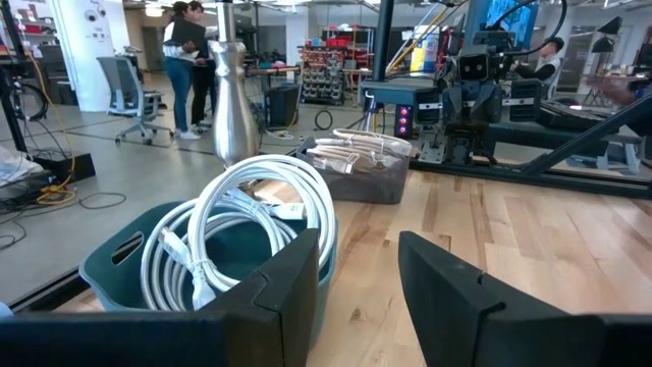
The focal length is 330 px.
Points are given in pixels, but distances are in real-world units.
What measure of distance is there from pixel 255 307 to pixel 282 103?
3.380 metres

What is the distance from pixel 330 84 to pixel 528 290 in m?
3.834

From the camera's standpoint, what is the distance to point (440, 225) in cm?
38.2

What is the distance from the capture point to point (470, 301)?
62 millimetres

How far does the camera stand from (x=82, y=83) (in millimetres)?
3575

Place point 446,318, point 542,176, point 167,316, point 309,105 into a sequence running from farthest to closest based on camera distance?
point 309,105, point 542,176, point 446,318, point 167,316

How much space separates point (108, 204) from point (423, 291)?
8.278 feet

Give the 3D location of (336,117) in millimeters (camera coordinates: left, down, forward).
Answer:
(-83, -734, 3528)

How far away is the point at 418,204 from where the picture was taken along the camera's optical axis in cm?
42.6

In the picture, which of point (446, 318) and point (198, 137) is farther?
point (198, 137)

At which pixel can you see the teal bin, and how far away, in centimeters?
[124, 275], 26.3 centimeters

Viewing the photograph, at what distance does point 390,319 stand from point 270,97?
3.217 m

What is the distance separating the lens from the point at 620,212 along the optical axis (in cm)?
39.0

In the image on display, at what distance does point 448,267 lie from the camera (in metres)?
0.077

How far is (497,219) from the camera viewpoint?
0.388 meters

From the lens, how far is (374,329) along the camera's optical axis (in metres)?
0.261

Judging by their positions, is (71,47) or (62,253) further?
(71,47)

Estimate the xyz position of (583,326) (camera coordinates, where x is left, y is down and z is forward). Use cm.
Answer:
(-2.9, 1.6, 3.8)
